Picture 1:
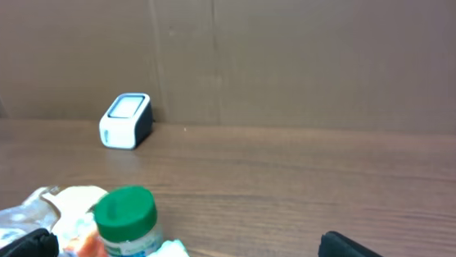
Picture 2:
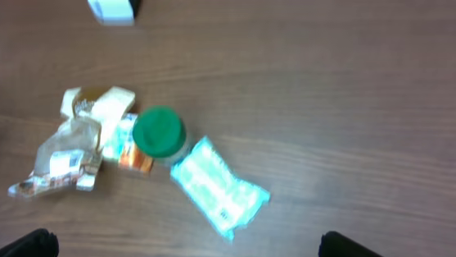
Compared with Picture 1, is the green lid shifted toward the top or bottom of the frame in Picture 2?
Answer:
top
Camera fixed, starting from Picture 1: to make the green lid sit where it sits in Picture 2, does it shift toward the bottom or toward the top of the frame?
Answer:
toward the top
